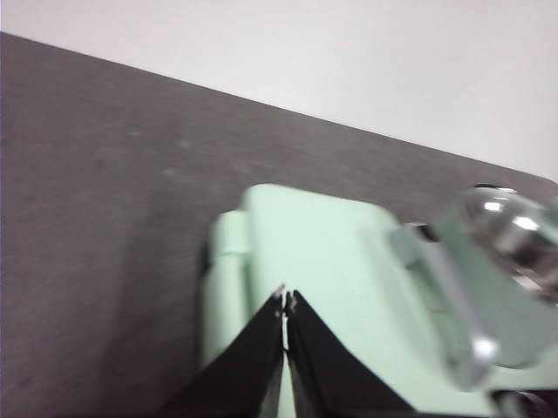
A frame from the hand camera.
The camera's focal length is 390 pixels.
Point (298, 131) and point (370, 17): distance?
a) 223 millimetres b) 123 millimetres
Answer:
a
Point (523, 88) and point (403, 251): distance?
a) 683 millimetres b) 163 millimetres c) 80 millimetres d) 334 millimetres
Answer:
a
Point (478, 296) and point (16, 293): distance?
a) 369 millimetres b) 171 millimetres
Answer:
a
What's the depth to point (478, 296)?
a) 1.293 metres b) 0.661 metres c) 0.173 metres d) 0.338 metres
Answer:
d
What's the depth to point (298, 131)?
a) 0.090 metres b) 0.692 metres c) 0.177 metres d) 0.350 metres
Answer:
b
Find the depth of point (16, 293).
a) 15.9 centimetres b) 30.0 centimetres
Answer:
b
